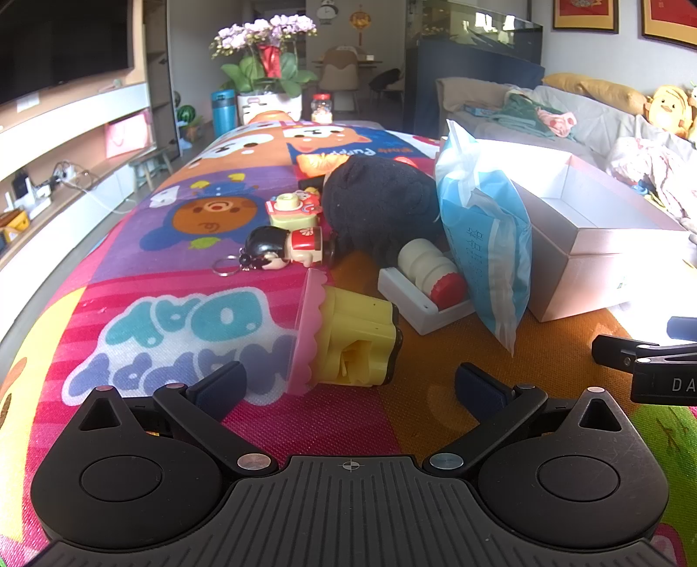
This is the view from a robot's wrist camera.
Along the viewing direction, how far away is the spot at pixel (379, 205) in centimetres? Number only.
20
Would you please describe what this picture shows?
A black two-jawed gripper reaches over a surface covered with a bright cartoon-patterned cloth holding small toys, a dark soft item, a light blue packet and an open box, with a living room behind.
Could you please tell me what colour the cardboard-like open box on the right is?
The open box is pale pinkish-white.
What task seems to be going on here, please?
Picking up items from a table
